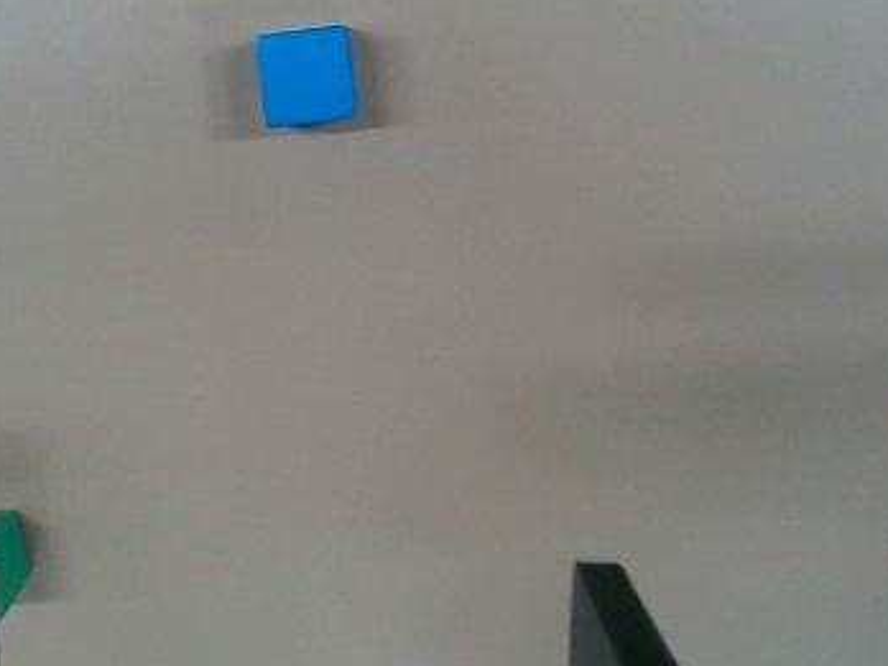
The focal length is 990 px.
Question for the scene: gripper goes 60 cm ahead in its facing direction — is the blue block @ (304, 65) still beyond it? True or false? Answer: false
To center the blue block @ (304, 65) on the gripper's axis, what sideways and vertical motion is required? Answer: left by 1.4 cm; up by 10.4 cm
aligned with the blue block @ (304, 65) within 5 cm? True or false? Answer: false
